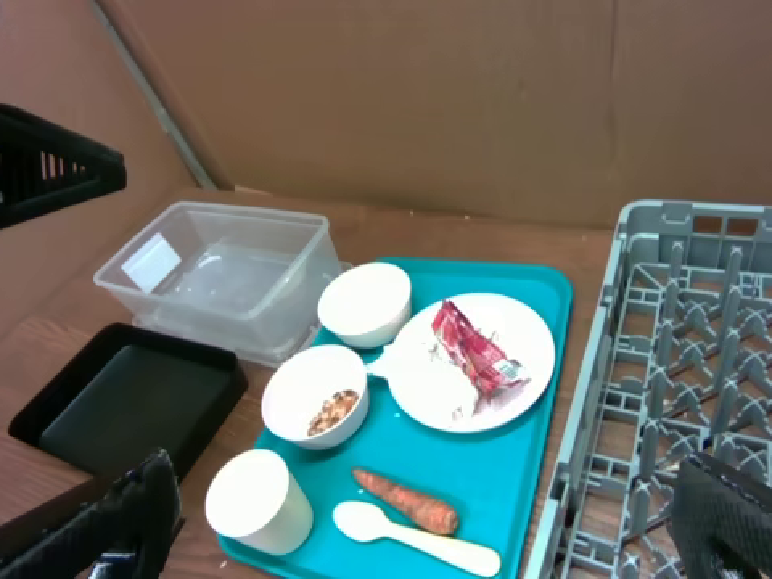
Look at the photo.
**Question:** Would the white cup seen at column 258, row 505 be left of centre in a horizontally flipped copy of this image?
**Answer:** no

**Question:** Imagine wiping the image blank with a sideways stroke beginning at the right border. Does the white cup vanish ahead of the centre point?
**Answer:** no

